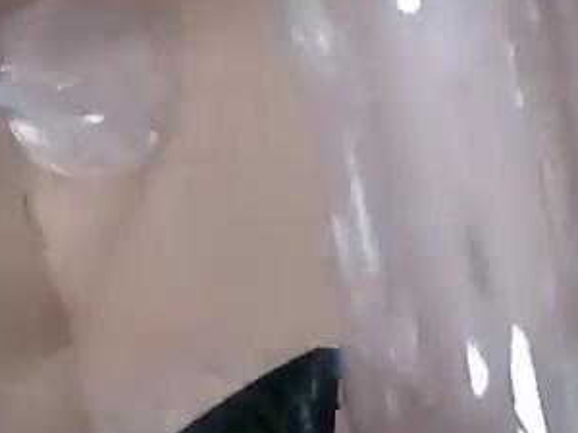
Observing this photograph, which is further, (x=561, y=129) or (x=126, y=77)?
(x=126, y=77)

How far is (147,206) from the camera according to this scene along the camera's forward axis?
0.189m

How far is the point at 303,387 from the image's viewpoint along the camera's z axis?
129mm

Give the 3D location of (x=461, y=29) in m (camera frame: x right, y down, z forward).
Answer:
(0.029, -0.031, 0.146)

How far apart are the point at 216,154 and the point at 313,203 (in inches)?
0.99

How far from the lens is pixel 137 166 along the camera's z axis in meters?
0.190

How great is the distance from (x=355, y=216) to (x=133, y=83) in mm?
61

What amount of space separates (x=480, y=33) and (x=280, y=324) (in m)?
0.067

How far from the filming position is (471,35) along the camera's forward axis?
0.145 m

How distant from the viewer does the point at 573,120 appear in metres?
0.138

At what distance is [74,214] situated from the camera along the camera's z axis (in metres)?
0.199

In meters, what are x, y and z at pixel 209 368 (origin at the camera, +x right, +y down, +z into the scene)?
(-0.016, 0.031, 0.179)

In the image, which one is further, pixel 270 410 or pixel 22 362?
pixel 22 362

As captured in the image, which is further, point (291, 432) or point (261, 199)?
point (261, 199)

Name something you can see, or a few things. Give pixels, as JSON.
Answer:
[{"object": "bottle", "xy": [478, 268]}]

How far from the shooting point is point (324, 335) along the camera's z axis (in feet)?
0.538

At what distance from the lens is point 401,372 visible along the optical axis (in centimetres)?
15.0

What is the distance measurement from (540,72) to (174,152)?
79 millimetres
